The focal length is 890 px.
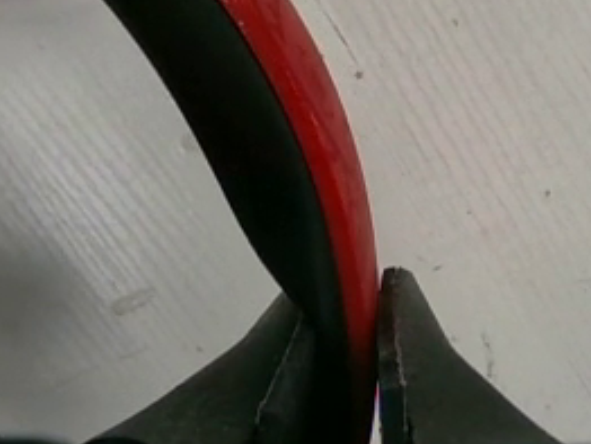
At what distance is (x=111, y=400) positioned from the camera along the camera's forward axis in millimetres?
287

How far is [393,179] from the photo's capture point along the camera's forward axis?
28.0cm

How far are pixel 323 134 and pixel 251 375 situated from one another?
0.105 ft

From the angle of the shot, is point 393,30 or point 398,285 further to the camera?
point 393,30

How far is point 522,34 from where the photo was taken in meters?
0.275

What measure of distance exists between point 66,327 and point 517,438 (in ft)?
0.722

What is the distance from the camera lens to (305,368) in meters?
0.112

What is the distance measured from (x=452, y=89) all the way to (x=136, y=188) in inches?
4.06

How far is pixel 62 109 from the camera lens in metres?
0.273

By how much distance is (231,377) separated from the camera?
0.101 metres

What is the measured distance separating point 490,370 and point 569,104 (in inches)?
3.62

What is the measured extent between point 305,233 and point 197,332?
0.583 ft

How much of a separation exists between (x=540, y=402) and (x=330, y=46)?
0.452 feet

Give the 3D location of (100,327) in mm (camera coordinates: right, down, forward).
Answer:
(-60, 33, 283)

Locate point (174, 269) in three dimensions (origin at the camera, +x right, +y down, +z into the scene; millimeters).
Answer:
(-37, 14, 281)

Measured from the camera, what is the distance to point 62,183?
276 mm

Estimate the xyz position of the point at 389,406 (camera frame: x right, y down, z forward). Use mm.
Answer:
(11, 21, 102)

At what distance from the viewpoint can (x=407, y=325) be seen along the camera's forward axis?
12.0 centimetres

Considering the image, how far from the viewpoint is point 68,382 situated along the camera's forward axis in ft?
0.936

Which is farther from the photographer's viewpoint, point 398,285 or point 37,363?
point 37,363
